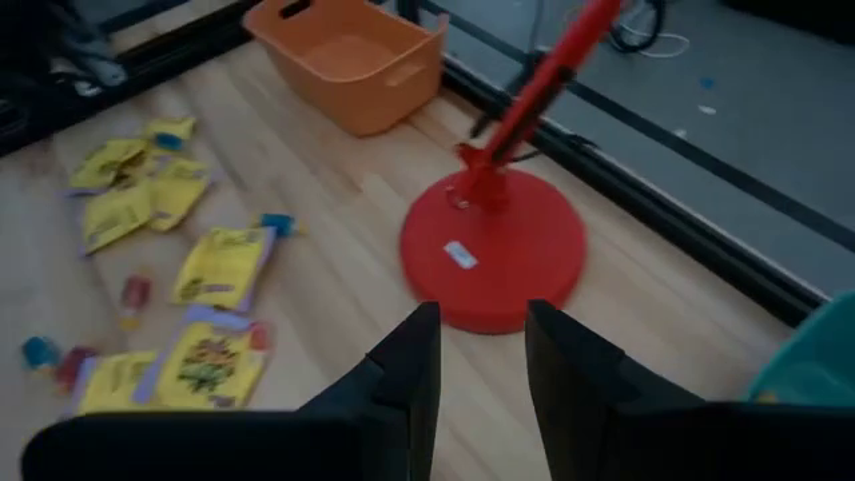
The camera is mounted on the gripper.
<question>Is the yellow packet at 116,213 left or right of the gripper, and by how much? A rough figure will do.</question>
<answer>312 mm left.</answer>
<question>How much does the wrist need to advance for the fingertips to be even with the yellow packet at 116,213? A rough figure will do.</question>
<answer>Approximately 300 mm.</answer>
